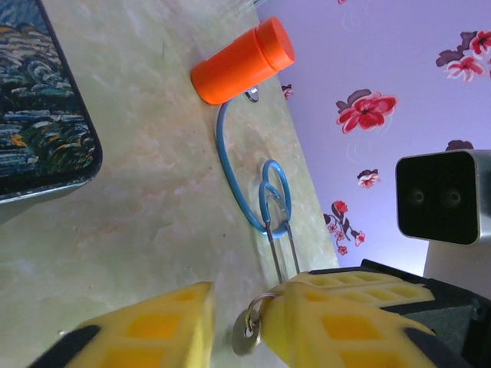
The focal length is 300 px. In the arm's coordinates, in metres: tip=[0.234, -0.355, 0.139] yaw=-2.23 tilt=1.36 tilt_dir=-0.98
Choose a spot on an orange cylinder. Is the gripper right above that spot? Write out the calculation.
Orange cylinder: pixel (263, 51)
Going straight down, the gripper lands at: (44, 327)
Gap right in the image ≈ 0.054 m
Gap up in the image ≈ 0.254 m
Image right, in the arm's axes = (cos(yaw), sin(yaw)) = (cos(-2.23), sin(-2.23)) = (-0.612, -0.790)
Image up, in the arm's axes = (-sin(yaw), cos(yaw)) = (0.790, -0.612)
Move = gap right × image right + gap up × image up = 0.054 × (-0.612, -0.790) + 0.254 × (0.790, -0.612) = (0.168, -0.198) m
Target = tip + move = (0.234, -0.355) + (0.168, -0.198) = (0.402, -0.553) m
Length of the move = √(0.168² + (-0.198)²) = 0.260 m
Lined up (within 0.02 m)? 0.260 ≥ 0.02, so no
